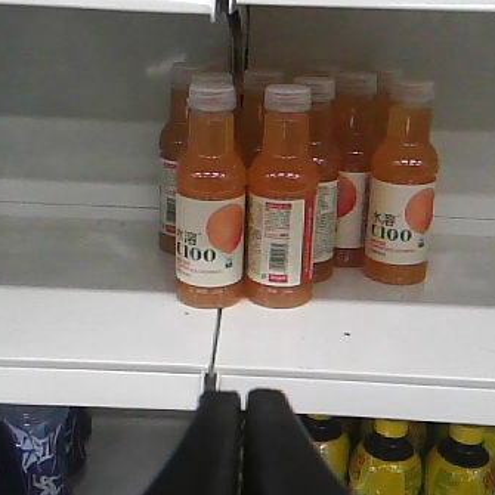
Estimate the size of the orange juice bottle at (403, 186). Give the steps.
True span ~ 19.2 cm
Endpoints: (394, 282), (413, 82)
Span in pixels = sqrt((413 - 394)**2 + (282 - 82)**2) = 201 px
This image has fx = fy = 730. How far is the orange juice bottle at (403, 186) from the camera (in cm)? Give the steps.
Distance = focal length * true span / span in pixels = 730 * 19.2 / 201 = 69.7 cm
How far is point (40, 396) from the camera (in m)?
0.570
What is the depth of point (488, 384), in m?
0.561
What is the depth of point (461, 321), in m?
0.655
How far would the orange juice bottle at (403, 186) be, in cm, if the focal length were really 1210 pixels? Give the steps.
Distance = focal length * true span / span in pixels = 1210 * 19.2 / 201 = 115.6 cm
